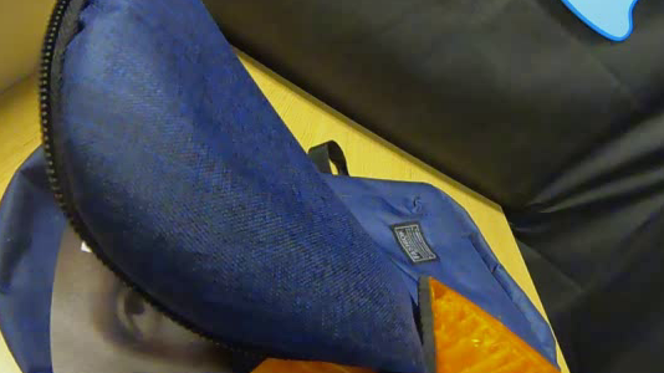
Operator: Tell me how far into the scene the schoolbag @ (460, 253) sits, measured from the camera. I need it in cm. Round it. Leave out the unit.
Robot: 32
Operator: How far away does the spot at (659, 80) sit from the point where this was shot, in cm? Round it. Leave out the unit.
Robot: 47
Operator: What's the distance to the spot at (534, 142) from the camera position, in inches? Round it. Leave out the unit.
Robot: 23
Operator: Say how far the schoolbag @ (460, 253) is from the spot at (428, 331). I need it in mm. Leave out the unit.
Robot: 218
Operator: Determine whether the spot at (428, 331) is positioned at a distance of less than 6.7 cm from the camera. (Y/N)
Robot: N.
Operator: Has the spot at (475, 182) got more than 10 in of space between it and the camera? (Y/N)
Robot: Y.
